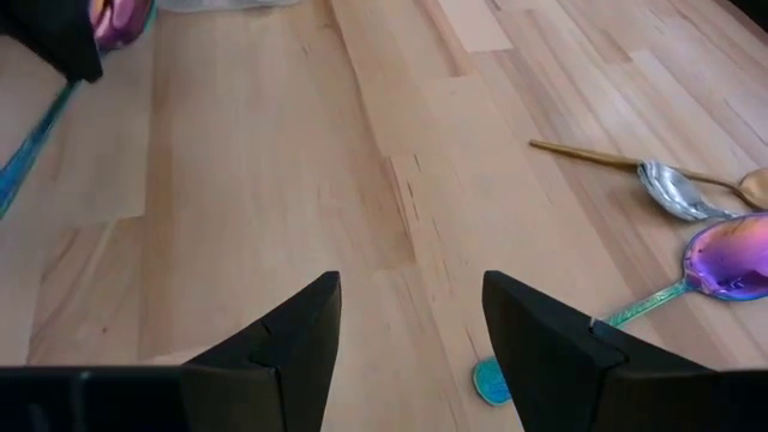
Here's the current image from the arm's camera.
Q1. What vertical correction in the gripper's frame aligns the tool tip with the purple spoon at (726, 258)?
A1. Down by 3.9cm

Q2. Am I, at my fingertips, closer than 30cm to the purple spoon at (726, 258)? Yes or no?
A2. Yes

